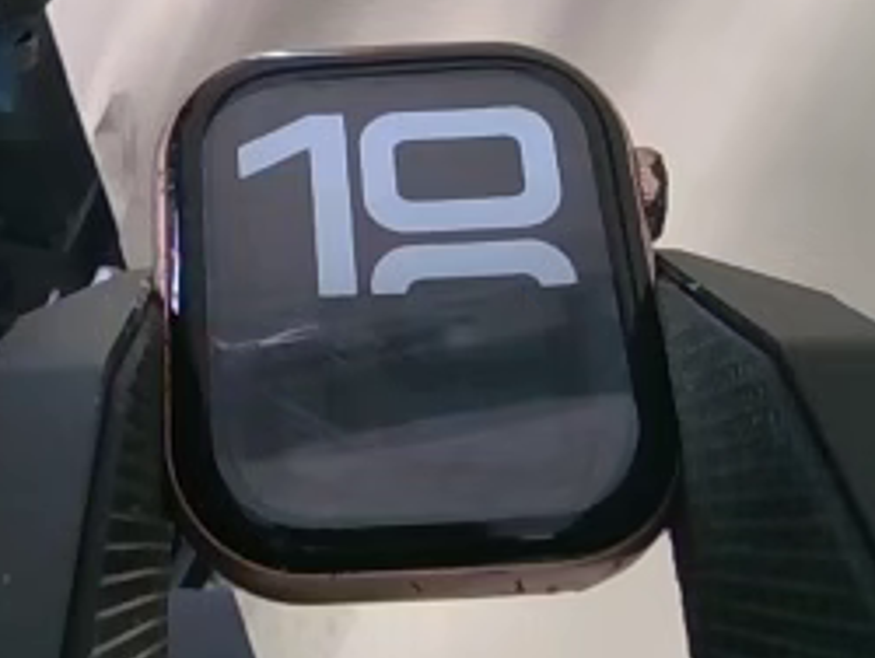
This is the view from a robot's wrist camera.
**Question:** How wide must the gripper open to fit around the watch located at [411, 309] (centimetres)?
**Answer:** Somewhere near 3.3 centimetres.

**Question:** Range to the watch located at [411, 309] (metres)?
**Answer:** The camera is 0.094 metres from the watch located at [411, 309].

